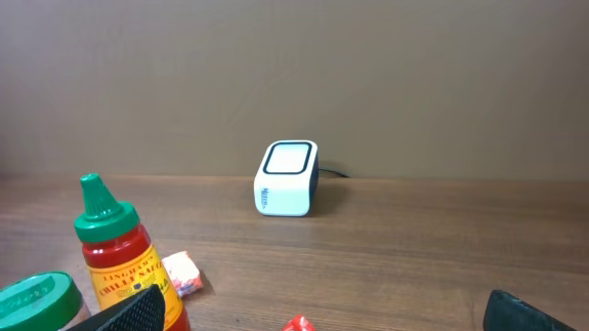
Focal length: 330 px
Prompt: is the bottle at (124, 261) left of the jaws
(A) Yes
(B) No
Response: (A) Yes

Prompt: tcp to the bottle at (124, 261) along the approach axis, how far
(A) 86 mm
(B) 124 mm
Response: (B) 124 mm

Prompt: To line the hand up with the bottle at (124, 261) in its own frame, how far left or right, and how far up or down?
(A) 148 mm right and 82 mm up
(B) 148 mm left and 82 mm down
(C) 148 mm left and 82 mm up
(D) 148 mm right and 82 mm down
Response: (B) 148 mm left and 82 mm down

